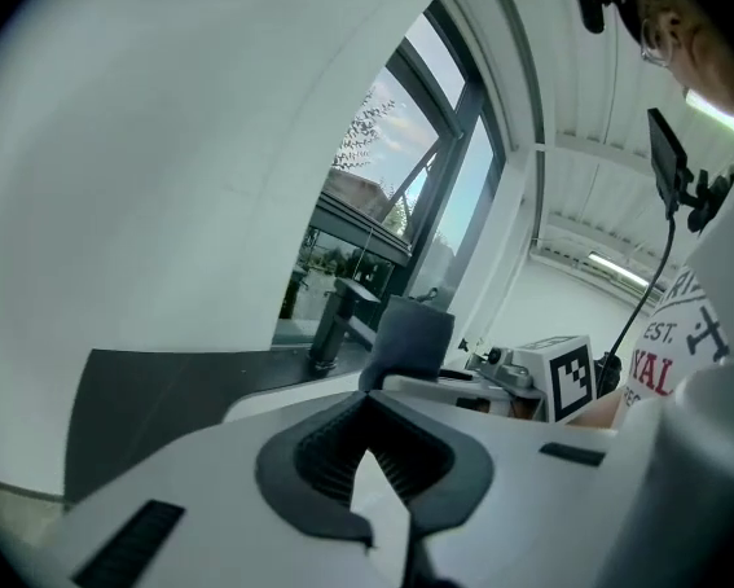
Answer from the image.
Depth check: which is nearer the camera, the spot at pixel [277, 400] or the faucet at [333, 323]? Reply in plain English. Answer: Between the spot at pixel [277, 400] and the faucet at [333, 323], the one more in the foreground is the spot at pixel [277, 400].
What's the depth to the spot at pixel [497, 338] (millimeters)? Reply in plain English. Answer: Along the camera's viewing axis, the spot at pixel [497, 338] is 3380 millimeters out.
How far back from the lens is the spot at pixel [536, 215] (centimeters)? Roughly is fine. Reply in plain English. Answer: In this image, the depth of the spot at pixel [536, 215] is roughly 246 centimeters.
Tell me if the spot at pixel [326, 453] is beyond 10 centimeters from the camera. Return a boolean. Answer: false
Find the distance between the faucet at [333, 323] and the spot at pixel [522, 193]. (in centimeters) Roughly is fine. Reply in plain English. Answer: Going straight from the faucet at [333, 323] to the spot at pixel [522, 193] covers 213 centimeters.
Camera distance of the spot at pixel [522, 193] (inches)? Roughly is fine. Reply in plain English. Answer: Measured from the camera, the spot at pixel [522, 193] is 57 inches away.
